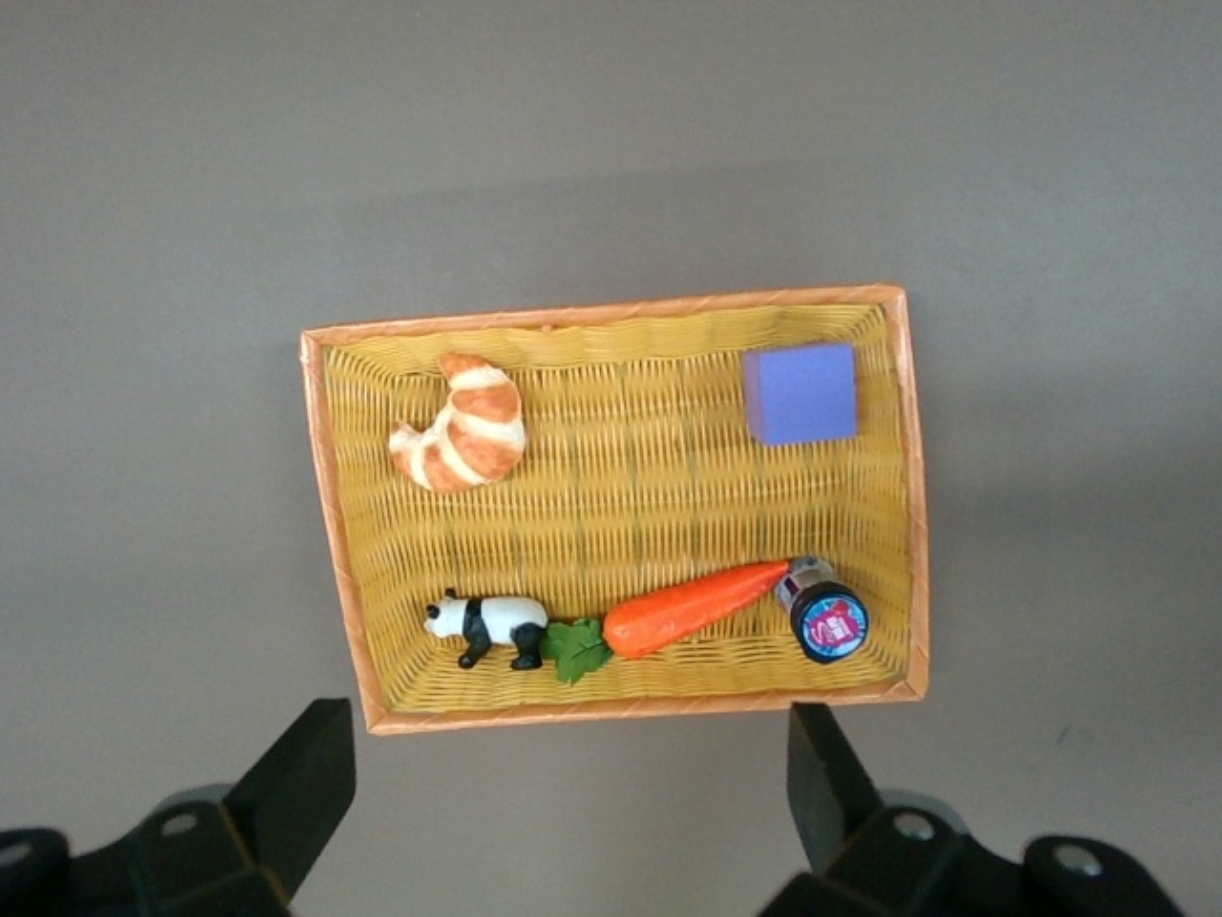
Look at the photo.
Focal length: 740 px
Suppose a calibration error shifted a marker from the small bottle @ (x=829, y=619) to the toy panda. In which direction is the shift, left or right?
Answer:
left
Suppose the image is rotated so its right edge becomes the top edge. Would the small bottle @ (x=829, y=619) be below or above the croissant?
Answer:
above
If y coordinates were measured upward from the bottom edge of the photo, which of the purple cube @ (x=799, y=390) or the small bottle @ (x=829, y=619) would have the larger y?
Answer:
the purple cube
